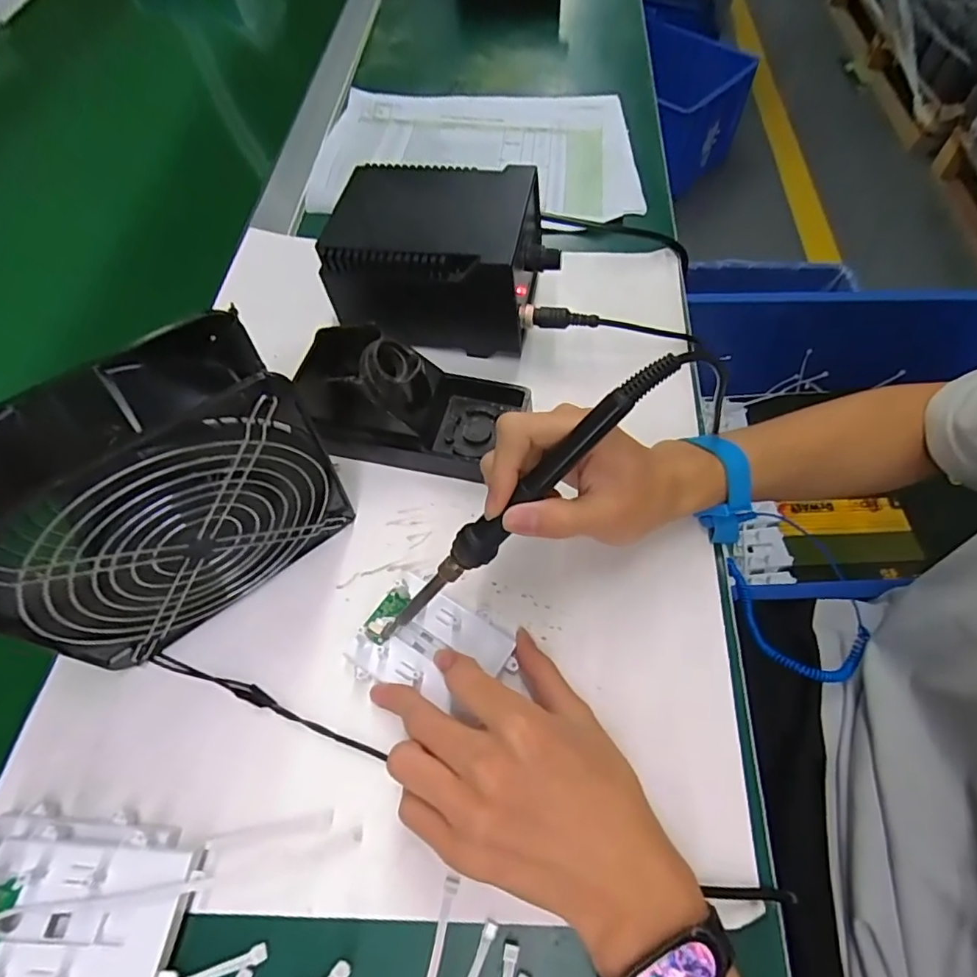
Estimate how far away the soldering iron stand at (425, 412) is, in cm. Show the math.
Edge pixels: (298, 368), (491, 446)
True size parallel to the image plane ≈ 14.0 cm
Size in pixels = √((491 − 298)² + (446 − 368)²) = 208 px
Focal length ≈ 560 px
Distance = focal length × true size ÷ size in pixels = 560 × 14.0 ÷ 208 = 37.7 cm
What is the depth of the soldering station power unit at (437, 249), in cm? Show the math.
Edge pixels: (319, 259), (561, 259)
True size parallel to the image plane ≈ 18.2 cm
Size in pixels = 561 − 319 = 242 px
Distance = focal length × true size ÷ size in pixels = 560 × 18.2 ÷ 242 = 42.1 cm
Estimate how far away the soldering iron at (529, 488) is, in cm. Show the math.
Edge pixels: (376, 635), (727, 381)
True size parallel to the image plane ≈ 22.0 cm
Size in pixels = √((727 − 376)² + (635 − 381)²) = 433 px
Distance = focal length × true size ÷ size in pixels = 560 × 22.0 ÷ 433 = 28.5 cm
